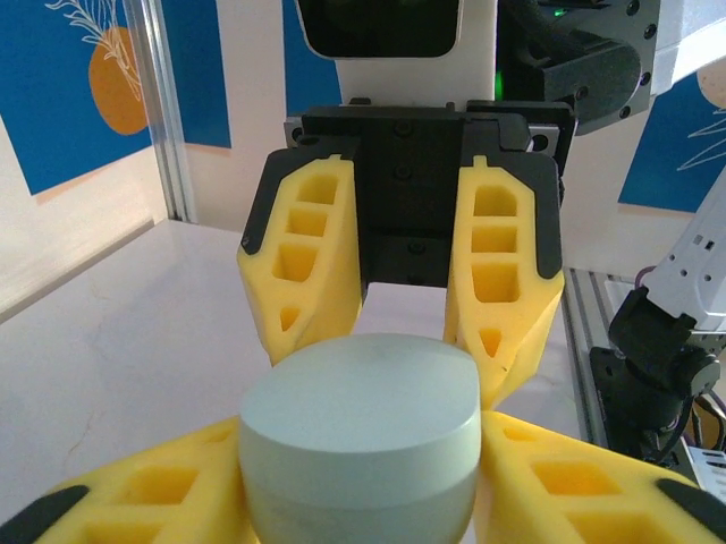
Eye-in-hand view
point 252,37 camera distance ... 702 millimeters
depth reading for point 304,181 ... 124 millimeters
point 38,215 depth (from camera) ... 612 millimeters
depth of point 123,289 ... 640 millimeters
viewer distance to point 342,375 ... 80 millimeters
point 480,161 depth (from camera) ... 122 millimeters
